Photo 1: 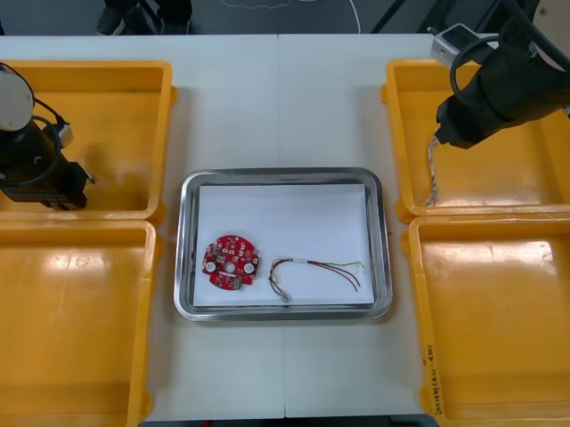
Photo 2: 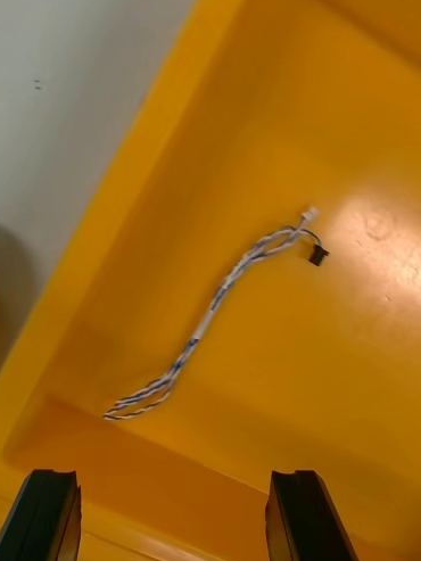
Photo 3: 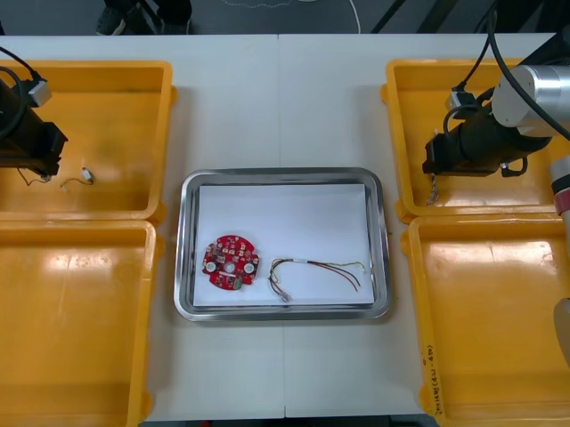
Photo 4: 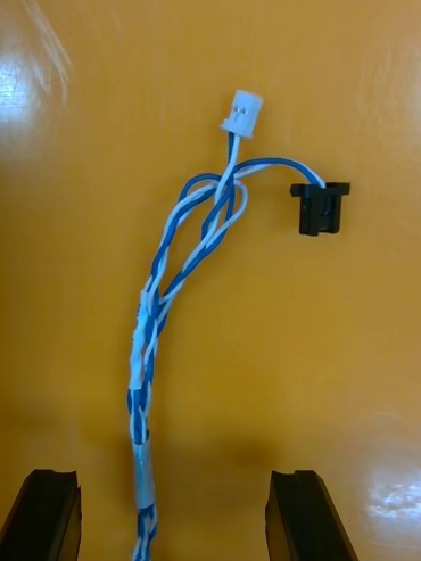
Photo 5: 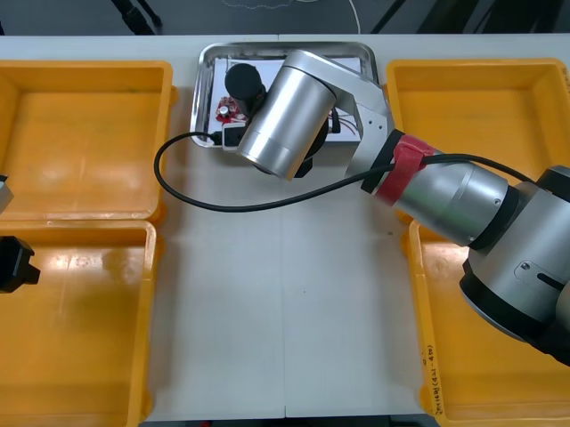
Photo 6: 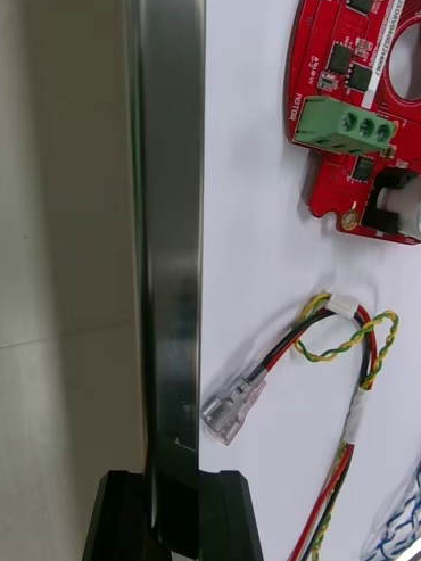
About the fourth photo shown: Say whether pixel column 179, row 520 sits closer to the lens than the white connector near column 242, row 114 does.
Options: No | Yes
No
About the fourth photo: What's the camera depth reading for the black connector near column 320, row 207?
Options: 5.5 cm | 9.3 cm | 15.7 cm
9.3 cm
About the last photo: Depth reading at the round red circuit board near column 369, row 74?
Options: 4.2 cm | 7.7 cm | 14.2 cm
14.2 cm
